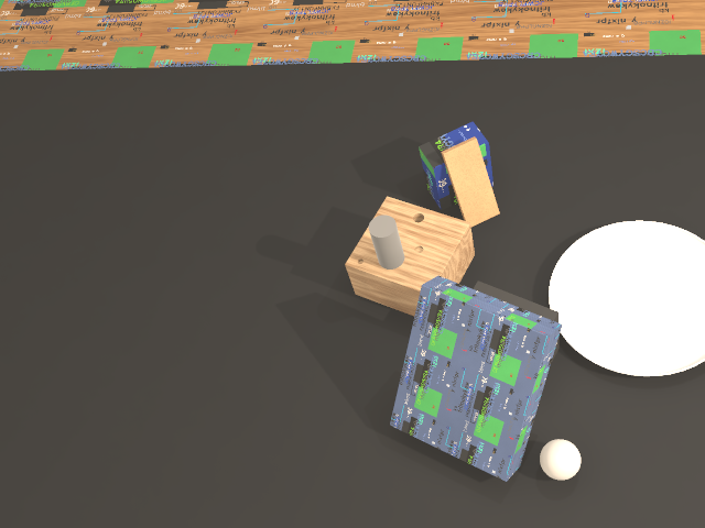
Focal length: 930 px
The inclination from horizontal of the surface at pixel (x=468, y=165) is 65 deg.
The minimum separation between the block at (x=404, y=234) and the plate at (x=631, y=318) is 0.097 metres.
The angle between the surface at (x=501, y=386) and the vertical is 39 deg.
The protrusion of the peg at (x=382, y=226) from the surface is 0.062 metres.
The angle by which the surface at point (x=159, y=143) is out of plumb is 90 deg.
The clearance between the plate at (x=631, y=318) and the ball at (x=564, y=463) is 0.094 metres.
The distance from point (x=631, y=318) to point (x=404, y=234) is 0.263 metres.
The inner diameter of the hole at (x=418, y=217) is 0.013 metres.
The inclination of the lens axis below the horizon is 54 deg.
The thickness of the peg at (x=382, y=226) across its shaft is 0.030 metres.
